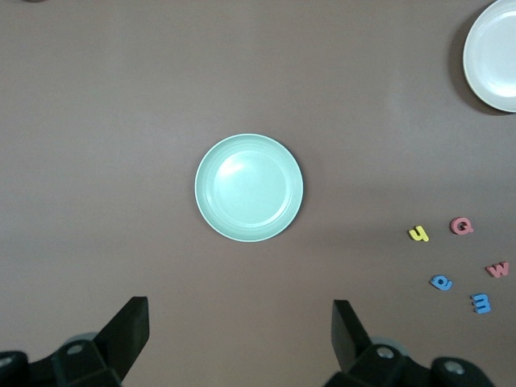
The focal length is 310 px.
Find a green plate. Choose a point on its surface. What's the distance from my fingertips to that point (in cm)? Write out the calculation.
Where the fingertips would meet: pixel (240, 315), depth ≈ 16.4 cm
Green plate: pixel (250, 186), depth ≈ 59.1 cm
Ahead = object depth - fingertip depth = 59.1 - 16.4 = 42.7 cm
Right of the fingertips ≈ -0.9 cm
Down from the fingertips ≈ -8.2 cm
Straight-line distance = sqrt(ahead^2 + right^2 + down^2) = sqrt(42.7^2 + (-0.9)^2 + (-8.2)^2) = 43.5 cm
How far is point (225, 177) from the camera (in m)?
0.591
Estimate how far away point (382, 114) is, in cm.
57.3
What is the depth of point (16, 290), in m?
0.640
